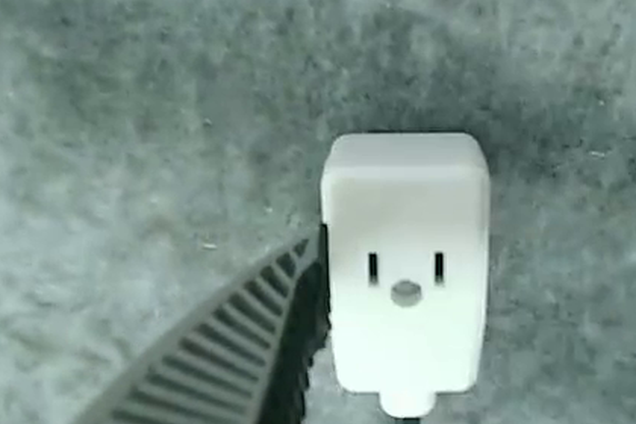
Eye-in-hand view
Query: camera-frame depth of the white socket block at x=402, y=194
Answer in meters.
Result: 0.118 meters
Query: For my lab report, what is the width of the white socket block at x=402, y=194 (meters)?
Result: 0.028 meters
